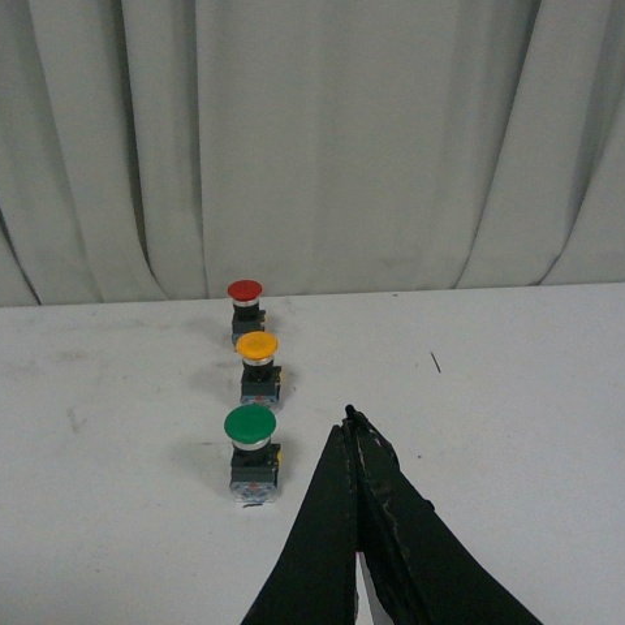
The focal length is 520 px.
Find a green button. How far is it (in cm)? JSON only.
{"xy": [251, 423], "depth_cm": 37.8}
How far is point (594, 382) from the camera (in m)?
0.530
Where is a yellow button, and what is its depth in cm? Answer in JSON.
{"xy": [257, 345], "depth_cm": 46.9}
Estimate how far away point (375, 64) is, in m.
0.522
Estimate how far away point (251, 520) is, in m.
0.396
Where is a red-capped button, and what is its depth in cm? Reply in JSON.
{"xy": [242, 289], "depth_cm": 56.3}
